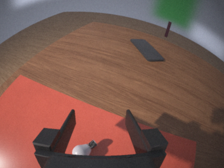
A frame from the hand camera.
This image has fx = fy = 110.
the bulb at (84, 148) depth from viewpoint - 0.12 m.
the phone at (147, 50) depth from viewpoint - 0.35 m.
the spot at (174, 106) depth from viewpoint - 0.21 m.
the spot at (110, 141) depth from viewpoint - 0.15 m.
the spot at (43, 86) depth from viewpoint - 0.22 m.
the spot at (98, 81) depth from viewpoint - 0.24 m.
